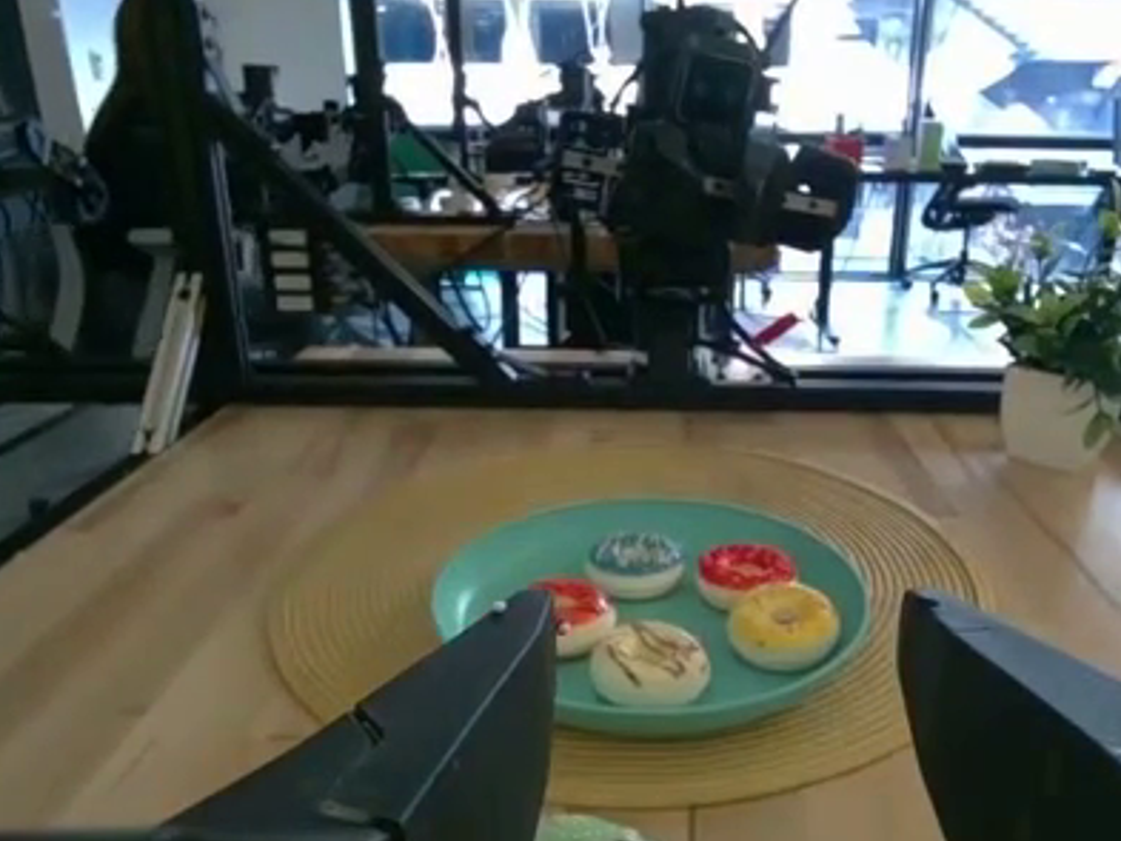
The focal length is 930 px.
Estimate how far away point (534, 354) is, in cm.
88.6
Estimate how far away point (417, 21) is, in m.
3.120
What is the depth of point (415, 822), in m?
0.060
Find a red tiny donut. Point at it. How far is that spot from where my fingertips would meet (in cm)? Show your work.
Where the fingertips would meet: pixel (750, 647), depth ≈ 10.9 cm
Red tiny donut: pixel (737, 568), depth ≈ 45.2 cm
Forward = object depth − fingertip depth = 45.2 − 10.9 = 34.3 cm
Right of the fingertips ≈ 2.7 cm
Down from the fingertips ≈ 2.0 cm
Distance = √(forward² + right² + down²) = √(34.3² + 2.7² + 2.0²) = 34.5 cm
